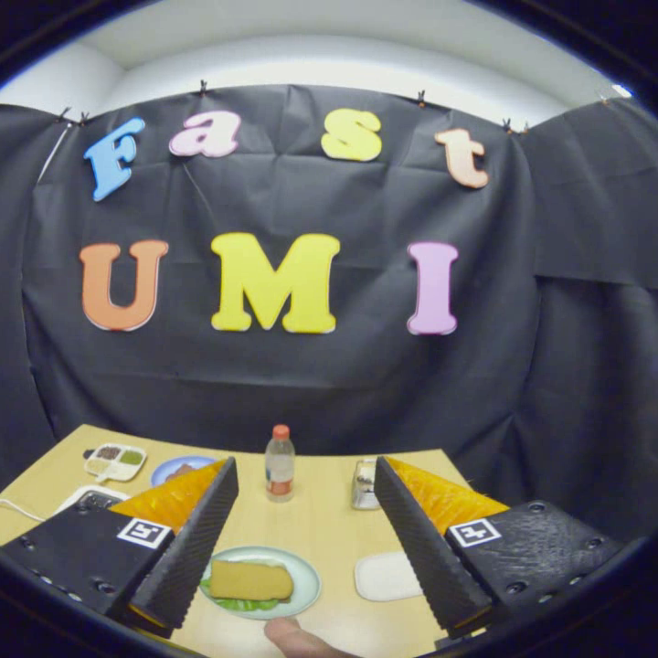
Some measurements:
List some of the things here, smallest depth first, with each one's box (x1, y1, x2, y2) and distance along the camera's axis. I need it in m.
plastic bottle: [265, 425, 295, 502], 0.529 m
white divided tray: [84, 443, 147, 483], 0.567 m
purple letter: [169, 111, 240, 157], 0.683 m
orange letter: [434, 129, 489, 188], 0.711 m
yellow letter: [321, 108, 382, 162], 0.718 m
orange letter: [80, 240, 168, 331], 0.727 m
yellow letter: [211, 233, 340, 334], 0.810 m
purple letter: [407, 242, 458, 334], 0.831 m

